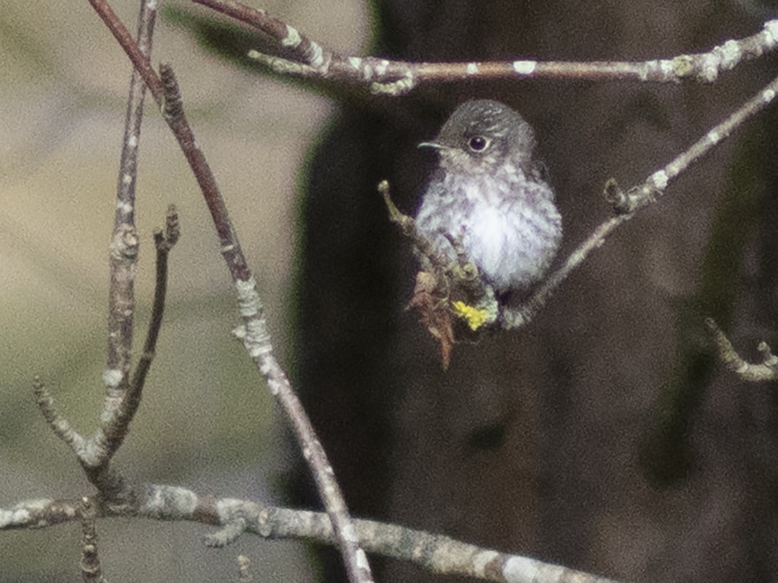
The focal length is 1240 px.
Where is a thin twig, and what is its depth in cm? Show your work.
Pixel: (157, 307)
Edge pixels: (131, 417), (174, 206)
Apparent size = sqrt((174 - 131)**2 + (417 - 206)**2) = 215 px
Real size ~ 6.0 cm
Distance from the camera = focal length * real size / apparent size = 1240 * 6.0 / 215 = 34.6 cm
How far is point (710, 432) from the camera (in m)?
0.453
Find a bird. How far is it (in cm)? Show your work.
Pixel: (491, 197)
Edge pixels: (467, 101), (514, 295)
Apparent size = sqrt((514 - 467)**2 + (295 - 101)**2) = 200 px
Real size ~ 7.4 cm
Distance from the camera = focal length * real size / apparent size = 1240 * 7.4 / 200 = 45.9 cm
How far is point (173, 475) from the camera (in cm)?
45.0
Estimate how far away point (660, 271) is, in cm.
45.6
